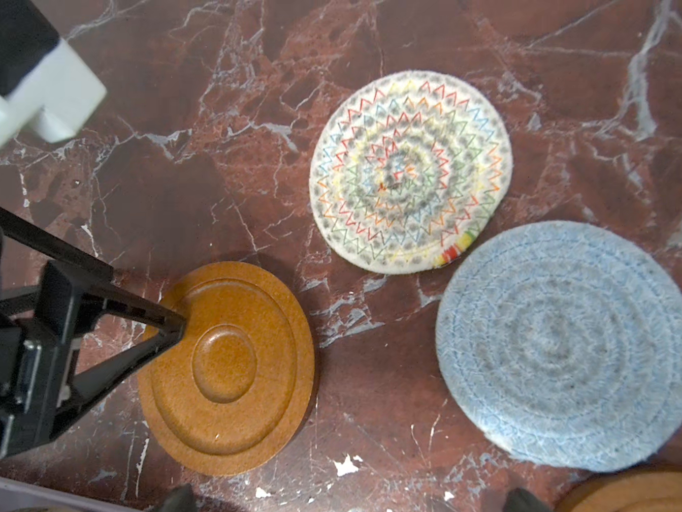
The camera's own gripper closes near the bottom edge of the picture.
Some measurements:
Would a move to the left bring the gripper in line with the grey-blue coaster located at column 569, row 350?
No.
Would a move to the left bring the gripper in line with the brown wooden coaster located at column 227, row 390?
Yes.
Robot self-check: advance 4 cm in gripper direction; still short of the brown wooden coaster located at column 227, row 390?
Yes.
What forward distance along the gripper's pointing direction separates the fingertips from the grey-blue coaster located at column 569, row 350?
Roughly 71 mm.
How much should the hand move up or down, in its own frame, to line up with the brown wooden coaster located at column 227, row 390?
38 mm down.
